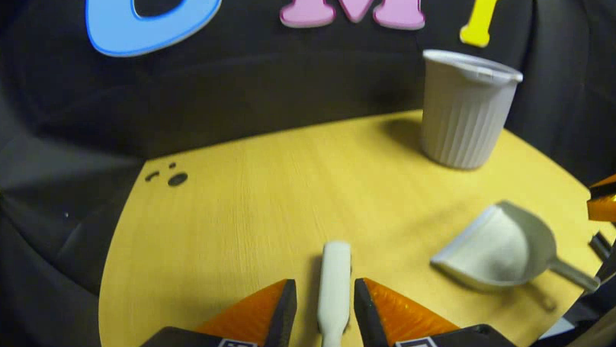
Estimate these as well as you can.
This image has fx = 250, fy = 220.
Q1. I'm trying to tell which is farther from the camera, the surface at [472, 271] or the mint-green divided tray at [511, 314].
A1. no mint-green divided tray visible

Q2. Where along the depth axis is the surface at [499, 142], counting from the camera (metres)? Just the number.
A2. 0.469

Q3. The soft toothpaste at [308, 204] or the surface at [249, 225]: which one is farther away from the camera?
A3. no soft toothpaste in view

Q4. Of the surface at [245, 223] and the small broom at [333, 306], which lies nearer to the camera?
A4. small broom at [333, 306]

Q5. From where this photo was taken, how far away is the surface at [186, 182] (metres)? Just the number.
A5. 0.442

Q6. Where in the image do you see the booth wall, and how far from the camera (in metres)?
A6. [258, 85], 0.435 metres

